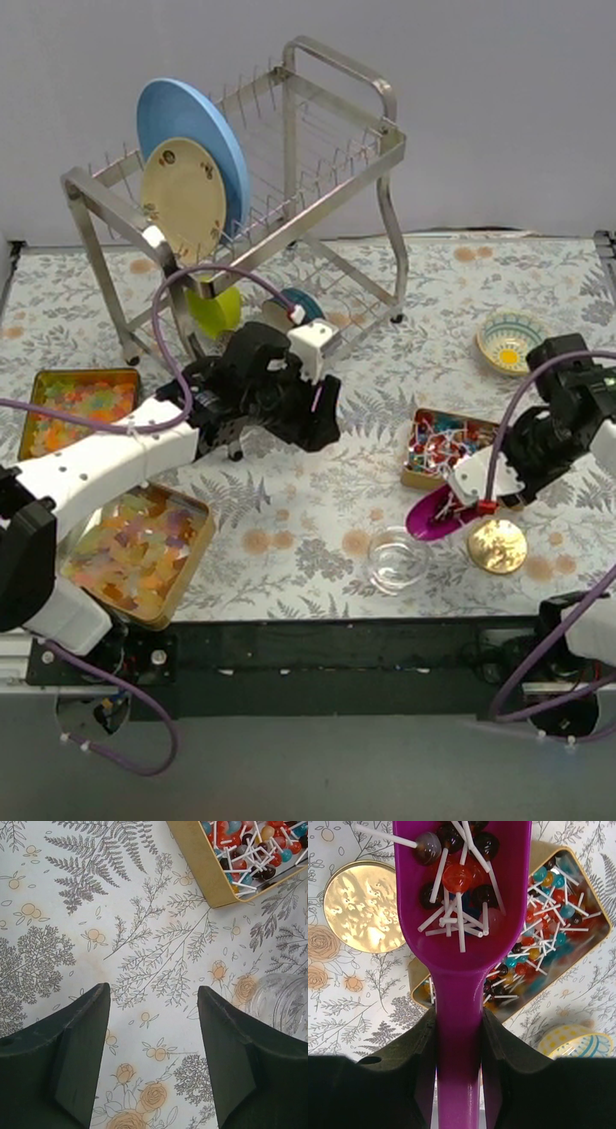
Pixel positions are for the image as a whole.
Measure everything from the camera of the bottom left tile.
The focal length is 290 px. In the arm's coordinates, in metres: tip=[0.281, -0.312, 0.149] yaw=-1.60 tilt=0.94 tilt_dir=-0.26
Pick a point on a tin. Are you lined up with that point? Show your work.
Tin: pixel (271, 830)
Where the gripper would land, going straight down: (114, 979)
Error right in the image ≈ 0.157 m
Error up in the image ≈ 0.154 m
Image right, in the arm's axes = (cos(yaw), sin(yaw)) = (cos(-1.60), sin(-1.60)) = (-0.029, -1.000)
Image up, in the arm's axes = (-sin(yaw), cos(yaw)) = (1.000, -0.029)
Move = error right × image right + error up × image up = 0.157 × (-0.029, -1.000) + 0.154 × (1.000, -0.029) = (0.149, -0.161) m
Target = tip + move = (0.281, -0.312) + (0.149, -0.161) = (0.430, -0.473) m
Distance to move = √(0.149² + (-0.161)²) = 0.219 m
Lined up (within 0.02 m)? 0.219 ≥ 0.02, so no
